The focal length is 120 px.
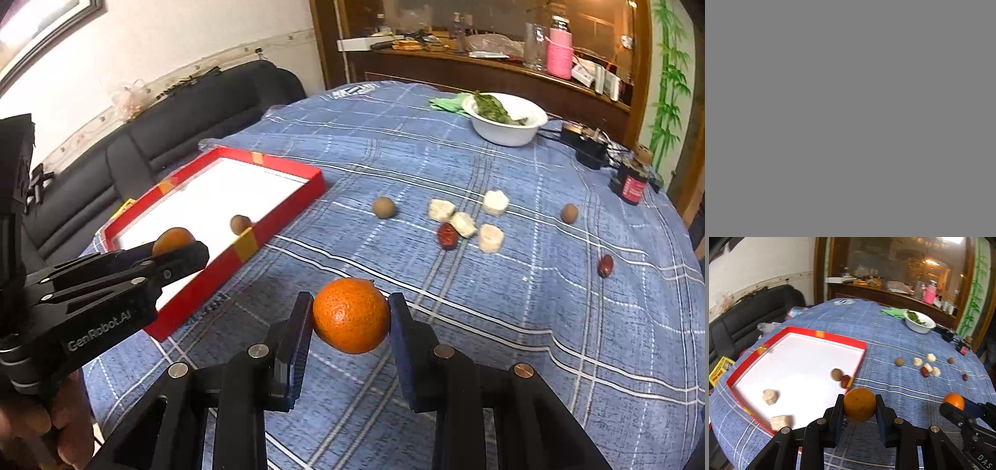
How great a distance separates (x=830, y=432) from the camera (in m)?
0.067

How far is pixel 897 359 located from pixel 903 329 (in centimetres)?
23.7

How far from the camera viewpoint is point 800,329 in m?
0.339

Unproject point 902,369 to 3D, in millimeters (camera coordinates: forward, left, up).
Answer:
(267, -118, -37)

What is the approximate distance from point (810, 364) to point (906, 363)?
0.231 meters

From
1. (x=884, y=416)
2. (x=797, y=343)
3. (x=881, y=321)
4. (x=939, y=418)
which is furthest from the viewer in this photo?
(x=881, y=321)

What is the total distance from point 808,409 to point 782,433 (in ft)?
0.407

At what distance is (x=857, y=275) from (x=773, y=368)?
1.238 meters

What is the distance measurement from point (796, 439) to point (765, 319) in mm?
1189

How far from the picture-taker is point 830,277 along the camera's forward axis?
103.9 cm

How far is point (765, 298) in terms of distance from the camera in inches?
33.10

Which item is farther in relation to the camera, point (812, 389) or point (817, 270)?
point (817, 270)

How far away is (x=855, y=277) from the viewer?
1.093m

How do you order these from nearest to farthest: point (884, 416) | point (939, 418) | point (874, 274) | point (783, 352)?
point (884, 416)
point (939, 418)
point (783, 352)
point (874, 274)

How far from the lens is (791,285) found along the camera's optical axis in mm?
1172

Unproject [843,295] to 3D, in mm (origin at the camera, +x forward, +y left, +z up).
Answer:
(1066, 89, 567)

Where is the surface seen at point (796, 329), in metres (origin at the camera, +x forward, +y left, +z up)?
(0.342, 0.174, 0.079)

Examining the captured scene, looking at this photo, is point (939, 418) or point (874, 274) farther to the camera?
point (874, 274)

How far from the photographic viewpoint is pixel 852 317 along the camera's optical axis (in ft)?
1.604

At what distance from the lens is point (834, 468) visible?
0.104 meters

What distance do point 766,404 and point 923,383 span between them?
331 mm

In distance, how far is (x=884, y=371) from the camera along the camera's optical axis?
260 mm

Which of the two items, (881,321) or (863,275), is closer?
(881,321)
